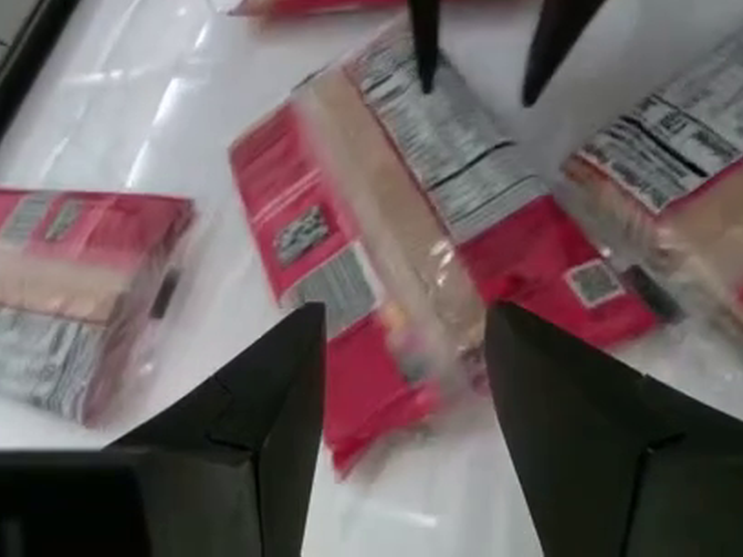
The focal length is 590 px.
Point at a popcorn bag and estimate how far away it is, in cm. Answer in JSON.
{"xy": [411, 229], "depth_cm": 20.2}
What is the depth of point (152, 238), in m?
0.256
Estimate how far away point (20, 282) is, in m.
0.277
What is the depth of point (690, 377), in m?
0.158
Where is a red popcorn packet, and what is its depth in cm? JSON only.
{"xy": [26, 316], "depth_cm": 26.3}
